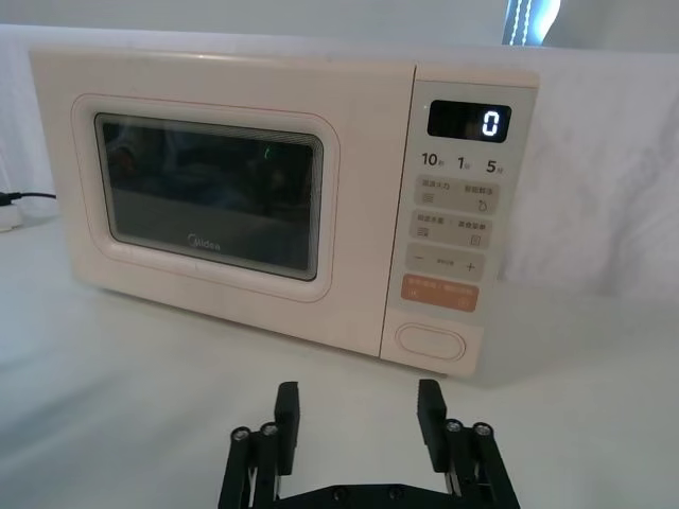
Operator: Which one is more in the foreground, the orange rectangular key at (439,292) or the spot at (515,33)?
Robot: orange rectangular key at (439,292)
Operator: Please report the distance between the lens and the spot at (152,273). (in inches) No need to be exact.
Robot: 17
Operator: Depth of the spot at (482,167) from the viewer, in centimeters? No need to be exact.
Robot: 29
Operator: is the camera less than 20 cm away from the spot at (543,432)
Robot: no
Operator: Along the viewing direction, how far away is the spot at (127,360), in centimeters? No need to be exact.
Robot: 36
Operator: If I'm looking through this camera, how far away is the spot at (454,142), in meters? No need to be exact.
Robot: 0.29
